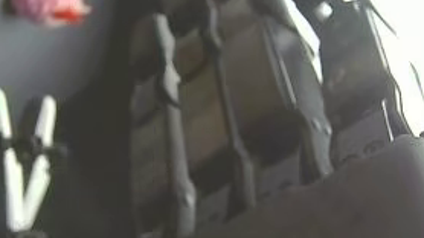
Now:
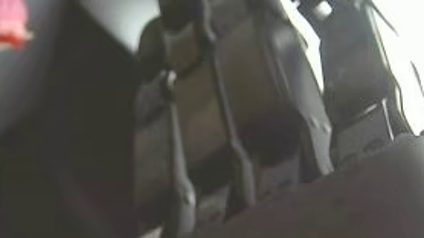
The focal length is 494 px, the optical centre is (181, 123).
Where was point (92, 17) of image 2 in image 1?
out of view
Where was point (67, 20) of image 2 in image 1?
out of view
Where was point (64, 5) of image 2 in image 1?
out of view
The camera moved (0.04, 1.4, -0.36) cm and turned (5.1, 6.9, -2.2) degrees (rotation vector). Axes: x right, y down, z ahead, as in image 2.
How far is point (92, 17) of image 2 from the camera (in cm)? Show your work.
Match in image 1: out of view, so can't triangulate
Depth by eye ≈ 62.6 cm
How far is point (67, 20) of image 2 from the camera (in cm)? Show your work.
Match in image 1: out of view, so can't triangulate
Depth by eye ≈ 66.0 cm
